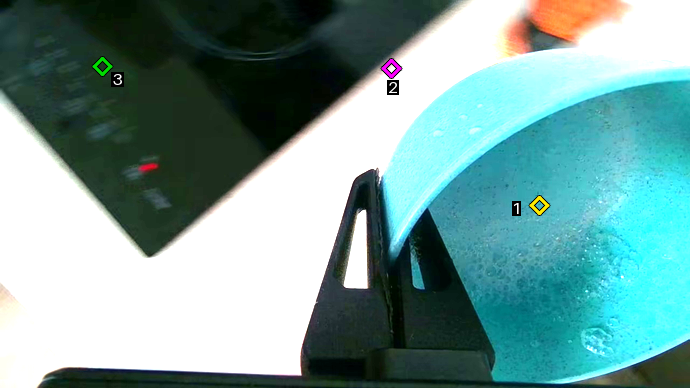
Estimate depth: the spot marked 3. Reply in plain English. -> Depth: 31.6cm.
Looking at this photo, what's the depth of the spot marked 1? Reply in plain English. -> 17.2cm or so.
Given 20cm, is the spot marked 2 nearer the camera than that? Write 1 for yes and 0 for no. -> 0
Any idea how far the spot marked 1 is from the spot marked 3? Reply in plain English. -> Best guess: 37.0cm.
